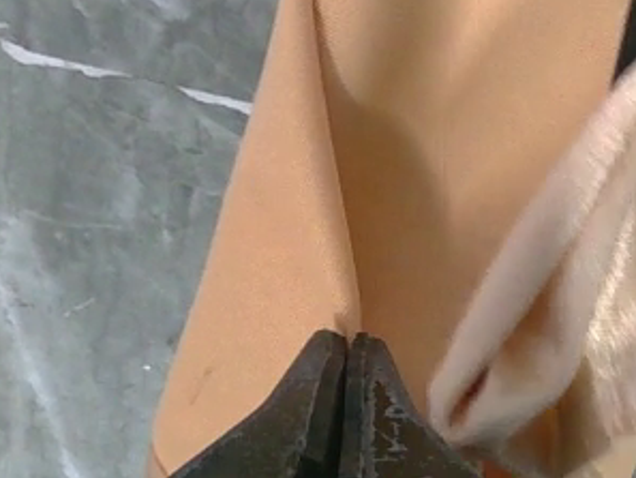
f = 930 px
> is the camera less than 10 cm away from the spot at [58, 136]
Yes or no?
No
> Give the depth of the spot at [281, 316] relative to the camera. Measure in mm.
163 mm
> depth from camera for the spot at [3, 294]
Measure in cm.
20.3 cm
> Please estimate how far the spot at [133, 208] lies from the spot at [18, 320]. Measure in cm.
3.8 cm
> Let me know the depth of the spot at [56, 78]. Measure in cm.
19.2 cm
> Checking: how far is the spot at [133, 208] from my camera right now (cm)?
19.1 cm
